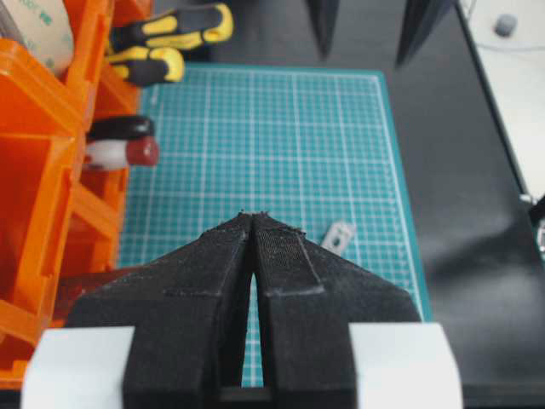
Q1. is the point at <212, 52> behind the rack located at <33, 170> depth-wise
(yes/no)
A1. Yes

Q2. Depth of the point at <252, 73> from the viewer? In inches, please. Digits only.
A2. 24.7

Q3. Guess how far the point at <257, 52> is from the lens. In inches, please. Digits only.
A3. 25.5

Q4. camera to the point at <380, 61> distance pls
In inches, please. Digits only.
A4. 25.8

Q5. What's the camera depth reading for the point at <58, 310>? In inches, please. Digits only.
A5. 11.1

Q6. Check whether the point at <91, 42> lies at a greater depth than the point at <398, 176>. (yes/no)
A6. No

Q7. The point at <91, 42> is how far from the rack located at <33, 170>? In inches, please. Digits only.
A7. 2.9

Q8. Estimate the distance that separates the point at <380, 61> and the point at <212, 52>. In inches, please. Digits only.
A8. 8.0

